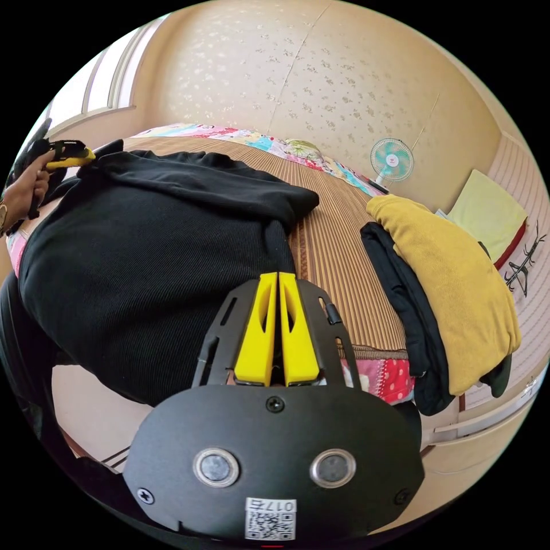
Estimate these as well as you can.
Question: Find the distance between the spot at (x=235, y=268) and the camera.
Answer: Maybe 215mm.

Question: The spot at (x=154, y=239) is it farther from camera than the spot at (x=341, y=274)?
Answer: no

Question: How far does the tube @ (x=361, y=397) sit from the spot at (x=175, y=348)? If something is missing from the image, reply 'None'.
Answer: None

